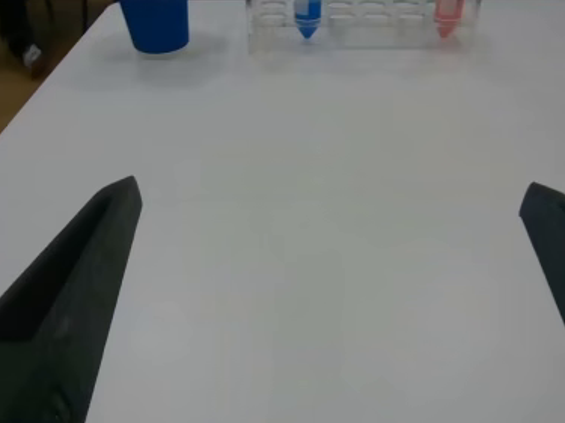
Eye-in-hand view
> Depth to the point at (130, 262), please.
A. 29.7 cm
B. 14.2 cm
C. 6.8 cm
A
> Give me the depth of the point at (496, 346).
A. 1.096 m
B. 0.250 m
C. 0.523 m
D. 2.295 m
B
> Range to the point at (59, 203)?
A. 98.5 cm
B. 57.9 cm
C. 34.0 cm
C
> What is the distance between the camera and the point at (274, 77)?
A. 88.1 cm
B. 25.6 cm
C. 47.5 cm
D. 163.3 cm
C
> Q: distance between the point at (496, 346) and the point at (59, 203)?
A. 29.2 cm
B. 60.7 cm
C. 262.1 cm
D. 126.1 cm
A
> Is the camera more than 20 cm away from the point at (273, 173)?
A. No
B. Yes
B
